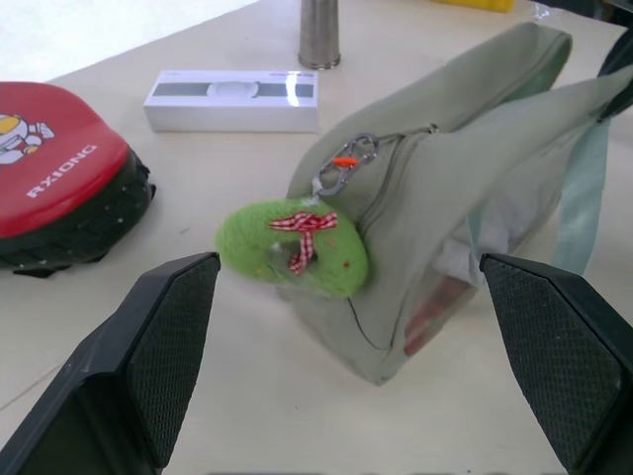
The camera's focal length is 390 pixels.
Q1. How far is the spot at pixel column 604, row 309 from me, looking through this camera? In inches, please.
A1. 2.7

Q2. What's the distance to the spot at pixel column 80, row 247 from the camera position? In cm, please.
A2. 28.1

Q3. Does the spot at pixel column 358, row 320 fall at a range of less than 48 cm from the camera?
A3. yes

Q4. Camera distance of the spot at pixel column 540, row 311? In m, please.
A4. 0.077

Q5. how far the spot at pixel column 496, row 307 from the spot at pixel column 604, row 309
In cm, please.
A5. 2.9

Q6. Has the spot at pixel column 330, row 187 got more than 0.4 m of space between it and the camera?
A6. no

